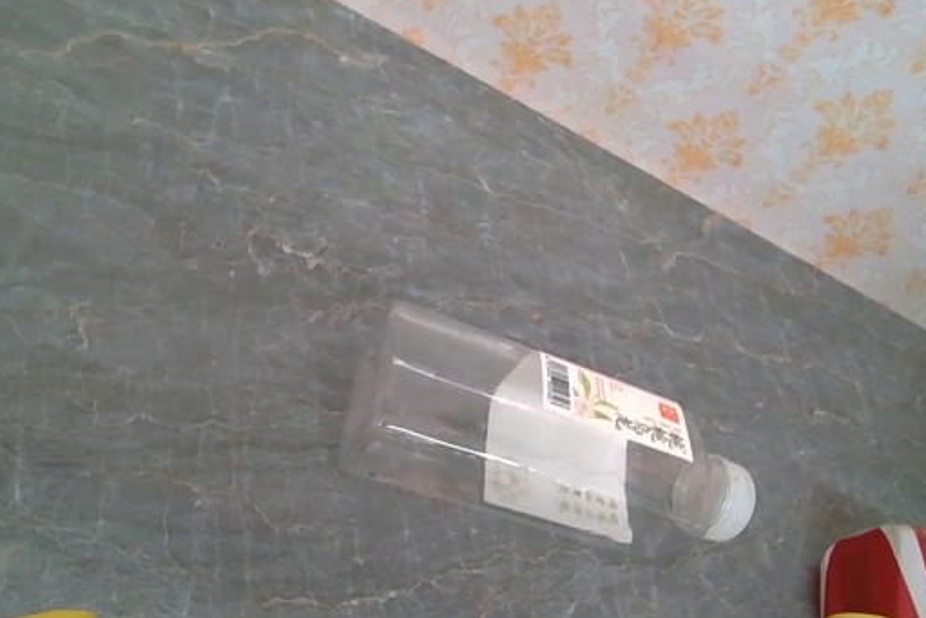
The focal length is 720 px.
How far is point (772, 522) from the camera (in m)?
0.395
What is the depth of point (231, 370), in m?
0.302
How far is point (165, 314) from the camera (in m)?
0.302
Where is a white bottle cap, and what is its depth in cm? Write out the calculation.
Position in the image: (734, 517)
Edges: (727, 539), (734, 463)
Span in pixels = √((734 − 727)² + (539 − 463)²) = 76 px
Physical span ≈ 3.6 cm
Depth = focal length × physical span ÷ span in pixels = 720 × 3.6 ÷ 76 = 34.1 cm
